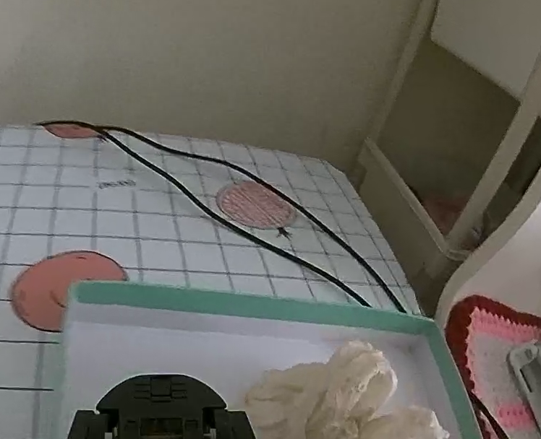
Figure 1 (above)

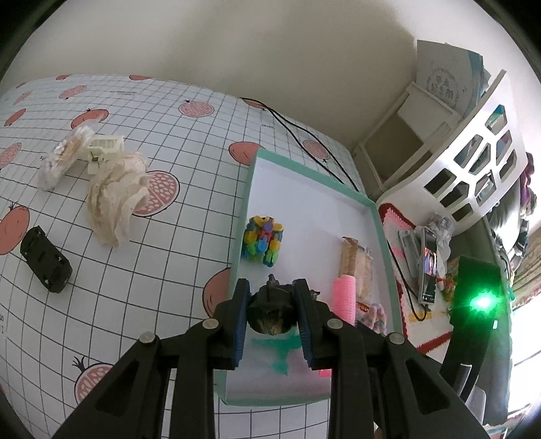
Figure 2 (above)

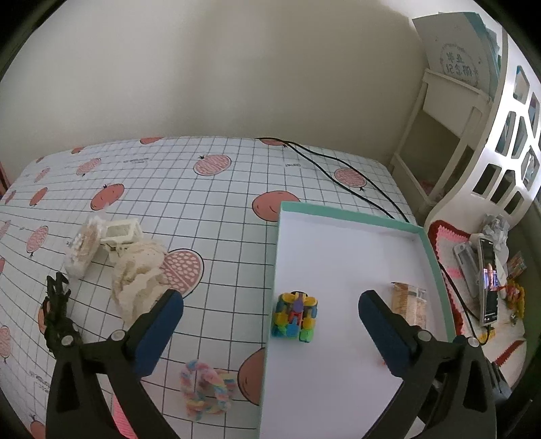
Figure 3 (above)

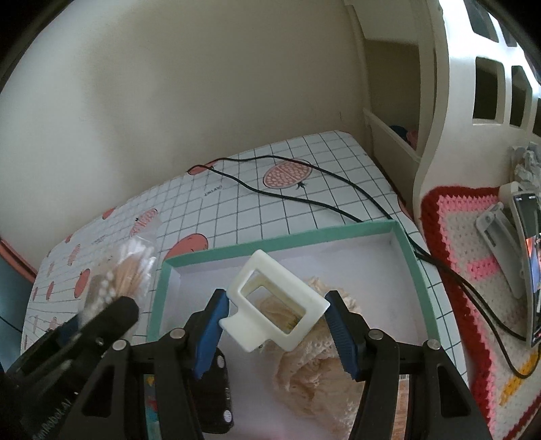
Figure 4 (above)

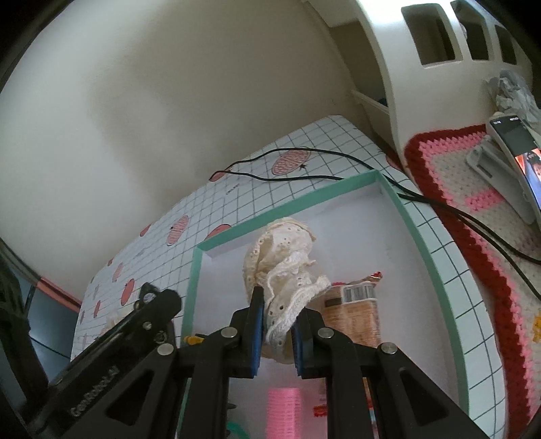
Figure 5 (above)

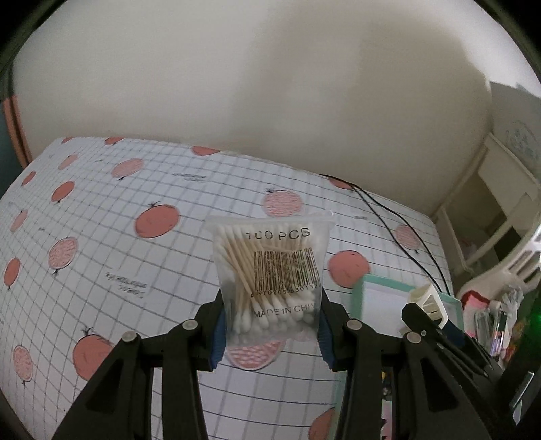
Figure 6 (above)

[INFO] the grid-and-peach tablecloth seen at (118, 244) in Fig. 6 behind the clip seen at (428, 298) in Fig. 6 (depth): 9 cm
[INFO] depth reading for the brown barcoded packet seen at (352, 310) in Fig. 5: 12 cm
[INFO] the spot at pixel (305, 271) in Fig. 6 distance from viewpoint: 10 cm
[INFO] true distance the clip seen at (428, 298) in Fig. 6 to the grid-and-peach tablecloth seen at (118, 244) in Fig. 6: 39 cm
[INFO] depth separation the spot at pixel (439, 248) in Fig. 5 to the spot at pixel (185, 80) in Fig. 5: 19 cm
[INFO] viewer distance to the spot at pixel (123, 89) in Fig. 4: 27 cm
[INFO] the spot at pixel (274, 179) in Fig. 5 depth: 30 cm
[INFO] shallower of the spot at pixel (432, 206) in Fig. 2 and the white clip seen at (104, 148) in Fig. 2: The white clip seen at (104, 148) in Fig. 2
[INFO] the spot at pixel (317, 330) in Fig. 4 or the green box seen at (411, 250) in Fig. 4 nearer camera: The spot at pixel (317, 330) in Fig. 4
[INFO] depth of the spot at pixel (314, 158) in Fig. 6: 46 cm
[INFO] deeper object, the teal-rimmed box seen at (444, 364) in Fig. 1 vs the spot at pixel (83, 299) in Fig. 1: The teal-rimmed box seen at (444, 364) in Fig. 1
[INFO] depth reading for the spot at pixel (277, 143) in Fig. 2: 35 cm
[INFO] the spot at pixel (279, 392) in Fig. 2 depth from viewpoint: 15 cm
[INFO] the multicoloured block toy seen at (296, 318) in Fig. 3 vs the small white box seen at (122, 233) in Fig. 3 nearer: The multicoloured block toy
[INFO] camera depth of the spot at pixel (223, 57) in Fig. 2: 37 cm
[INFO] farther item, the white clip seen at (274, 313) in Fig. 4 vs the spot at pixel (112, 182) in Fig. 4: The spot at pixel (112, 182) in Fig. 4
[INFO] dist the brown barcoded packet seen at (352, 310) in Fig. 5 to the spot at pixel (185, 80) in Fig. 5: 49 cm
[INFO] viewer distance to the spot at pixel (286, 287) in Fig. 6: 10 cm
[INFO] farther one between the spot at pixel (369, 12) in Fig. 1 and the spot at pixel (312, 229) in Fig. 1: The spot at pixel (369, 12) in Fig. 1
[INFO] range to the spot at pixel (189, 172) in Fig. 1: 38 cm
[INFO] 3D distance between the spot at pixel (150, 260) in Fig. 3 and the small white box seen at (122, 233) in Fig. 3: 6 cm
